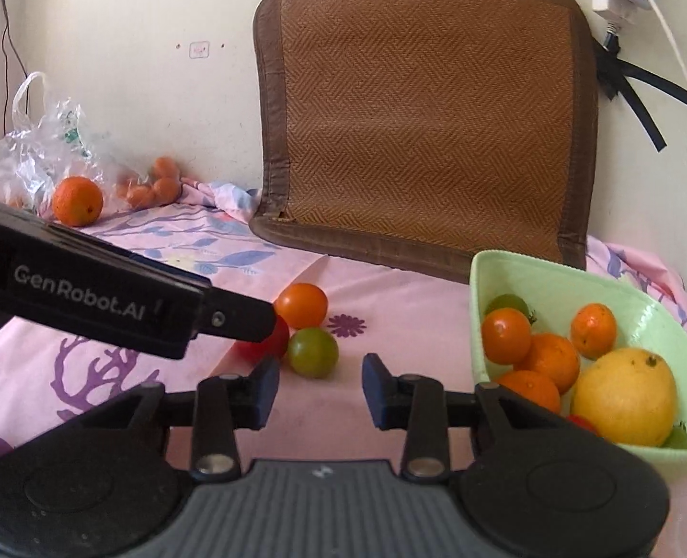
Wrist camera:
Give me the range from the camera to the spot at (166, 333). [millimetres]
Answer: It's about 86mm away.
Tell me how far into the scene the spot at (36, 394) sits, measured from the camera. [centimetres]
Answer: It's about 13.6cm away.
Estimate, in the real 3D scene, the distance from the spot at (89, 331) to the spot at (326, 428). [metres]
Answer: Around 0.117m, point to point.
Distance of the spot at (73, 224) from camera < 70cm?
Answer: Yes.
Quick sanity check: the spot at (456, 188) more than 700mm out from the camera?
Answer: No.
